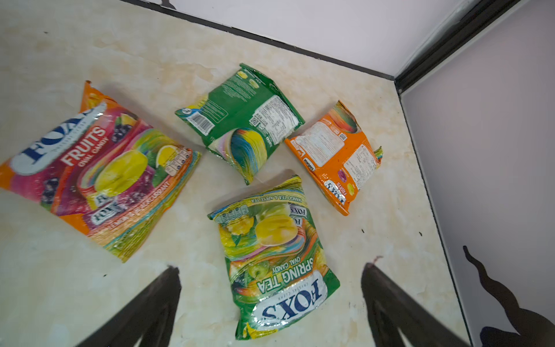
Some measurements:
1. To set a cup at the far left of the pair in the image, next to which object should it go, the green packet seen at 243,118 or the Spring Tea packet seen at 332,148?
the green packet
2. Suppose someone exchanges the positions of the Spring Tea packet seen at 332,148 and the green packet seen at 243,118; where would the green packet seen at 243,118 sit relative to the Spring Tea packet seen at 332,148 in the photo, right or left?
right
